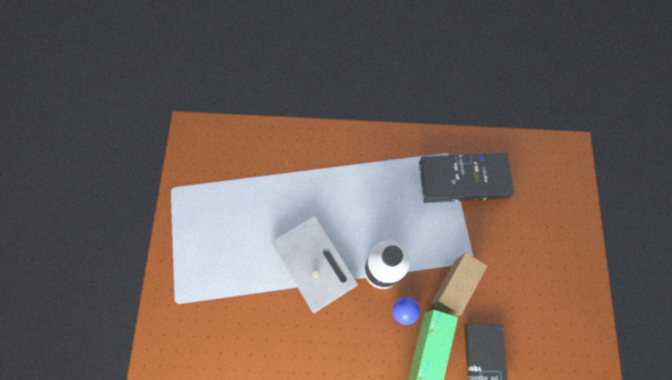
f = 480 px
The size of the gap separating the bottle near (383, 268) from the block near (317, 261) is 0.8 inches.
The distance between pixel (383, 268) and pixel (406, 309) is 3.8 inches.
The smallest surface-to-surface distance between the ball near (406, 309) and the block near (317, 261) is 2.6 inches.
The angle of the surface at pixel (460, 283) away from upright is 90 degrees.
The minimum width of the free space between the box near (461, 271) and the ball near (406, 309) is 0.9 inches.
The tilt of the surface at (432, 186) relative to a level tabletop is 0 degrees.
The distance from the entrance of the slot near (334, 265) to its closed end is 0.9 inches.
